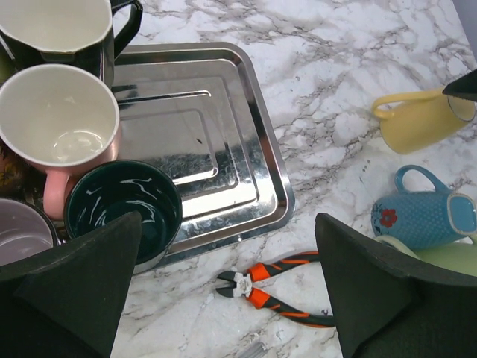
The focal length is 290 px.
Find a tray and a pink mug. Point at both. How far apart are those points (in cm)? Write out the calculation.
Tray: pixel (196, 119), depth ≈ 36.6 cm
Pink mug: pixel (60, 115), depth ≈ 26.9 cm
Offset across the image ≈ 11.3 cm
Depth offset = 36.6 - 26.9 = 9.7 cm
Distance = √(offset across the image² + depth offset²) = √(11.3² + 9.7²) = 14.9 cm
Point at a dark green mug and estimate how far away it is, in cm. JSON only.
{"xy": [118, 188], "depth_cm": 27.8}
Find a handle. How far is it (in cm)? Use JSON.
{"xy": [441, 188], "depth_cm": 36.7}
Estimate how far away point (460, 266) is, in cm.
35.2
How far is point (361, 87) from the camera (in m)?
0.478
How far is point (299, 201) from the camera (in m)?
0.390
